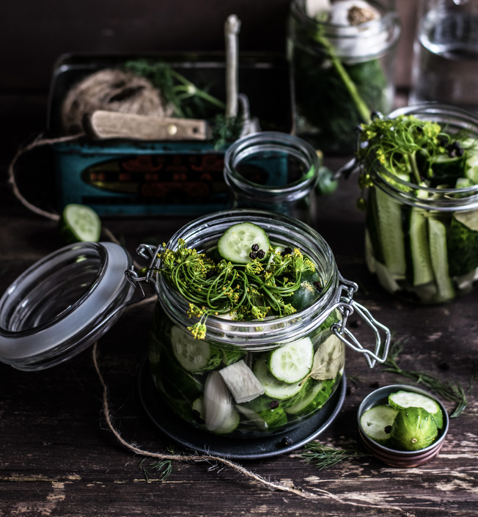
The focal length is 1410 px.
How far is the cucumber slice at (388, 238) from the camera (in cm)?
86.0
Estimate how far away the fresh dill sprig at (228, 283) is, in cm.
76.4
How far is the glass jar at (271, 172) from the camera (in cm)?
88.6
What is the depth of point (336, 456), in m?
0.803
